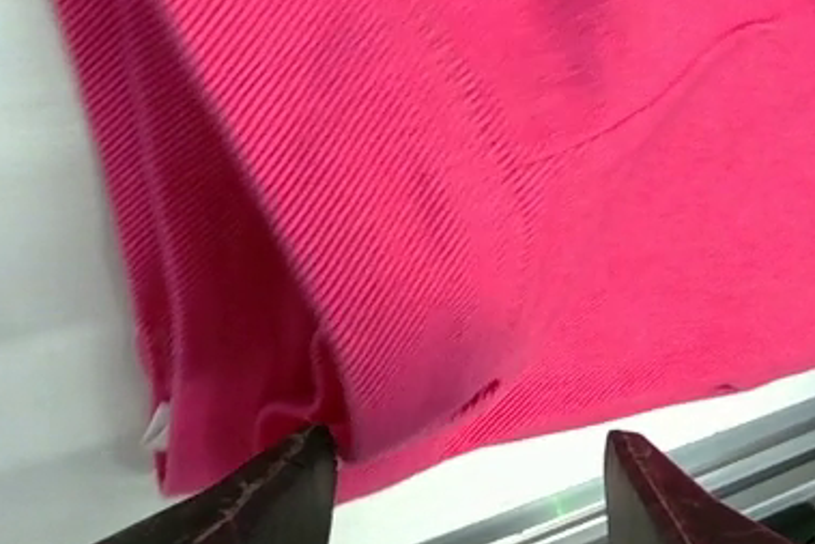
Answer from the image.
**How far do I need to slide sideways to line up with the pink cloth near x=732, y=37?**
right 6cm

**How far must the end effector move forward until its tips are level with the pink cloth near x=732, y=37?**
10cm

